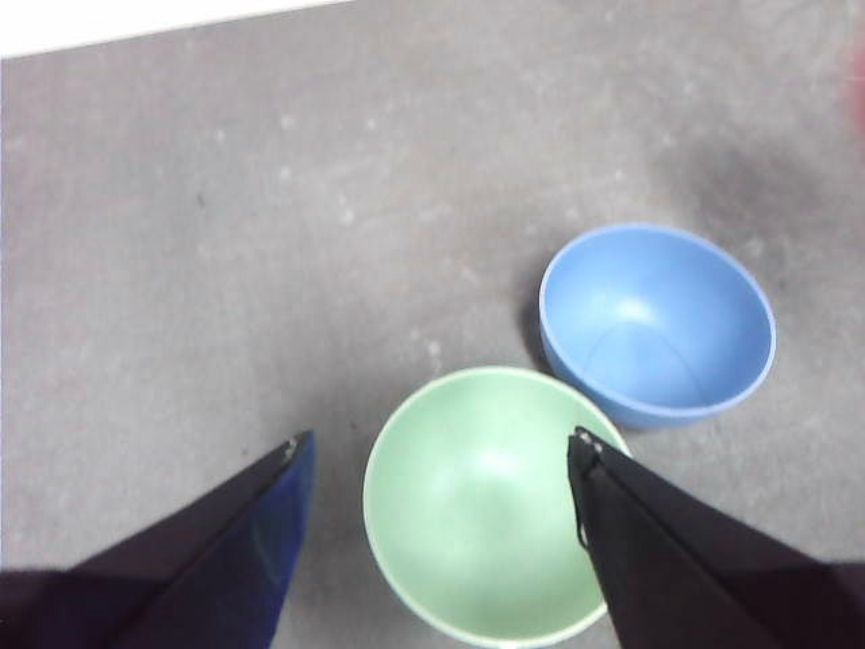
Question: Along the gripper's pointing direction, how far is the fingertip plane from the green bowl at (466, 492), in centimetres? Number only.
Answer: 21

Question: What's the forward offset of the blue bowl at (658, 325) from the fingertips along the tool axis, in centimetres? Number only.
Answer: 32

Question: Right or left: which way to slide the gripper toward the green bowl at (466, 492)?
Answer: right

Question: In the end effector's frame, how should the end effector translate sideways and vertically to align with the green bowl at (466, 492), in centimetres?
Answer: right 2 and down 17

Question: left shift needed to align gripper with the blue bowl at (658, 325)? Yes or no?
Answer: no

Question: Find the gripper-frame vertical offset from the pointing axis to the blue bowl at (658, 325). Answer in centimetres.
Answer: down 9

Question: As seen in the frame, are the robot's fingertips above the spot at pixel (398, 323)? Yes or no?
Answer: no

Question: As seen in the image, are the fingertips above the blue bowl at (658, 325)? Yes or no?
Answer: no

